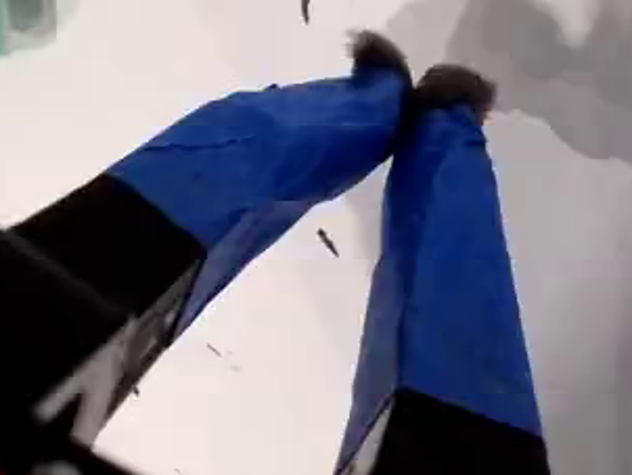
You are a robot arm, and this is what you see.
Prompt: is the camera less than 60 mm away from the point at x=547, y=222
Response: No

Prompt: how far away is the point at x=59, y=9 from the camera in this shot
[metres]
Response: 0.224 m

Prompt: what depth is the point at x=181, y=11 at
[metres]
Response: 0.198 m

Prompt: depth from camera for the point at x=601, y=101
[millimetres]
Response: 142 mm

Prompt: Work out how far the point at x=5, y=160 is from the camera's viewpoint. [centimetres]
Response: 25.8 cm

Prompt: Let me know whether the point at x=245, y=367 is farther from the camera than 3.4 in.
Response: Yes

